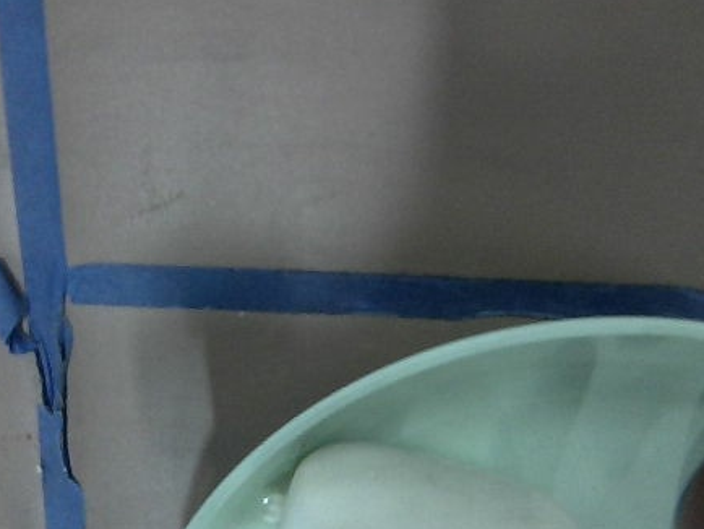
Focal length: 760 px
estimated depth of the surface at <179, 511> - 8 in
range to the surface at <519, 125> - 7 in
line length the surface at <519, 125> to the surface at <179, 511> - 5 in
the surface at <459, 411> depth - 7 in
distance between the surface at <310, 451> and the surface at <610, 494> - 3 in
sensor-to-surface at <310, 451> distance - 7 in
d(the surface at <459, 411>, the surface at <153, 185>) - 3 in
